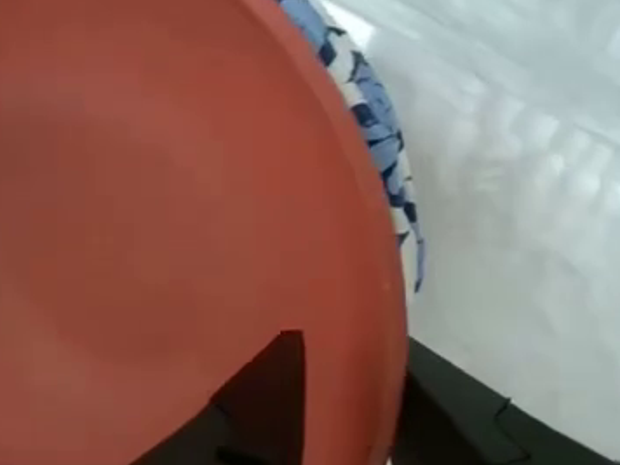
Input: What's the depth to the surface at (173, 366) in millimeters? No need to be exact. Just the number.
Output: 137
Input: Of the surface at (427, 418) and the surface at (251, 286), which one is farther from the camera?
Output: surface at (251, 286)
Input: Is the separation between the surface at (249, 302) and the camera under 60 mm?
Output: no
